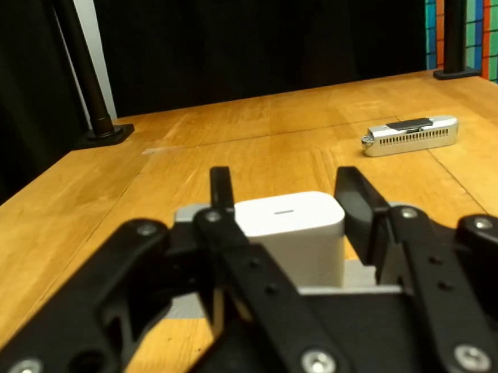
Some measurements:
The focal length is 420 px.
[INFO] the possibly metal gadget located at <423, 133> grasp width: 1.2 inches
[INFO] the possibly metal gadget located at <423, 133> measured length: 3.6 inches
